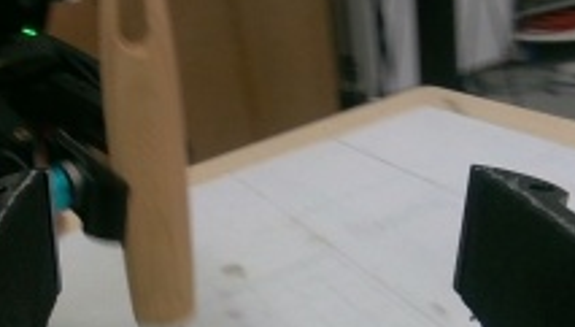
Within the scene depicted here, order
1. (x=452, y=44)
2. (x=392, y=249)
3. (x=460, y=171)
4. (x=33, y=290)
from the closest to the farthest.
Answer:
(x=33, y=290), (x=392, y=249), (x=460, y=171), (x=452, y=44)

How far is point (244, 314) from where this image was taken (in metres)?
0.41

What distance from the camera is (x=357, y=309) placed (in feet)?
1.31

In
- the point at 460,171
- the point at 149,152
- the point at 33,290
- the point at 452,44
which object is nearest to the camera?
the point at 33,290

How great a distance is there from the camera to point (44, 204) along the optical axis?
0.288 ft

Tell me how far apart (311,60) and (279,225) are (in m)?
1.72

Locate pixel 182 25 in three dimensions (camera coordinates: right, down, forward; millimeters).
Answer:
(-349, -453, 1914)

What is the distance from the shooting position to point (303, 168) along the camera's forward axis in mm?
622

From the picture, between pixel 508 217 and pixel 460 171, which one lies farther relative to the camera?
pixel 460 171

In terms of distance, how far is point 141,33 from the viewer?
0.16 metres

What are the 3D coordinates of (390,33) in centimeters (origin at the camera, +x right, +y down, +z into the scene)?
(24.8, -32.3, 153.1)

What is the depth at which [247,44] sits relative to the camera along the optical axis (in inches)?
80.12

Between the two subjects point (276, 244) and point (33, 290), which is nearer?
point (33, 290)

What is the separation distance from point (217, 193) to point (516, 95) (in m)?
2.27

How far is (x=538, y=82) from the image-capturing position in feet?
8.83

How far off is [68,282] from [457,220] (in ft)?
1.06

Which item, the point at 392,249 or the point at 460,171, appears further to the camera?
the point at 460,171

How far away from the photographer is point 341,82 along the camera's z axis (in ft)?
7.65

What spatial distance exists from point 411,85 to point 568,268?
5.164 feet

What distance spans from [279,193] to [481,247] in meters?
0.48

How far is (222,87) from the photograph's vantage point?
6.663 feet

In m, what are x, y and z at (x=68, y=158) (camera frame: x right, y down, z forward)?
(-0.071, -0.002, 0.182)

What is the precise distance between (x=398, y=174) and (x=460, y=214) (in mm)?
95
